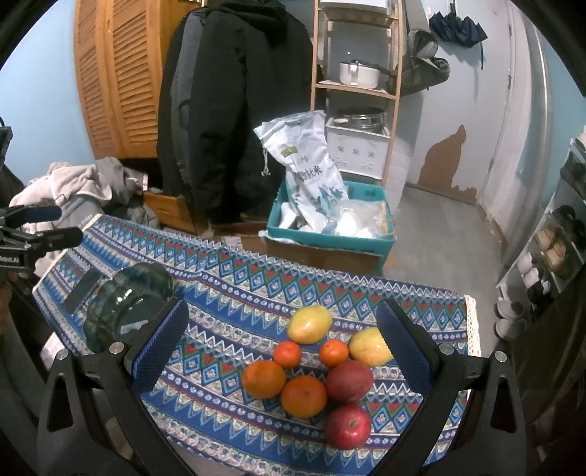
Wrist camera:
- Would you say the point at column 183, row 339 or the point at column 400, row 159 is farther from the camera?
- the point at column 400, row 159
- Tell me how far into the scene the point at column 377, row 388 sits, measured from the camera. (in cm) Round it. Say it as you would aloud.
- twenty-nine centimetres
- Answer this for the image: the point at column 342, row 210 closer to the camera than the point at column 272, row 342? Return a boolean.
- false
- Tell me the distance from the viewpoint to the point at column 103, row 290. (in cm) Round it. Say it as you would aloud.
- thirty-nine centimetres
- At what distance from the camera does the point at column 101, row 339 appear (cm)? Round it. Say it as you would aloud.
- thirty-two centimetres
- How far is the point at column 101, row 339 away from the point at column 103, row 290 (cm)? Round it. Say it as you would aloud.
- twelve centimetres
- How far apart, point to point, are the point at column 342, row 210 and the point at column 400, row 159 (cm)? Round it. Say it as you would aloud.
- sixty-three centimetres
